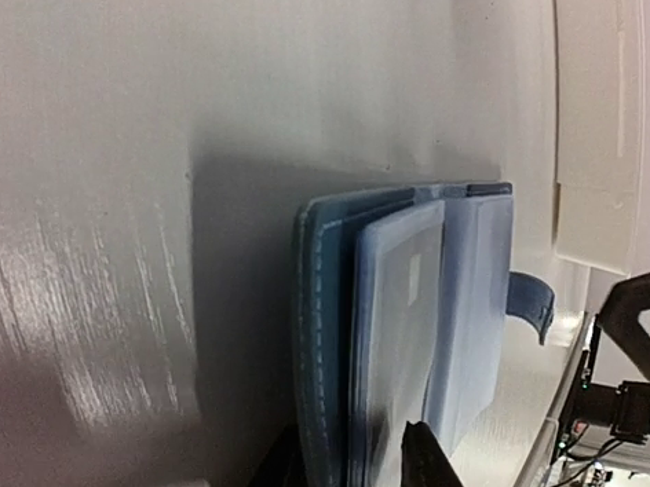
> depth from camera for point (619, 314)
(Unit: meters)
0.12 m
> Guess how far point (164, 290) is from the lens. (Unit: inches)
3 in
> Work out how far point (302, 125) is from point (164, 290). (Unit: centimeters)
4 cm
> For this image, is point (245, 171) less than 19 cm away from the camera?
Yes
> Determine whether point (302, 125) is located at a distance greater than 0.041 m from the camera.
Yes
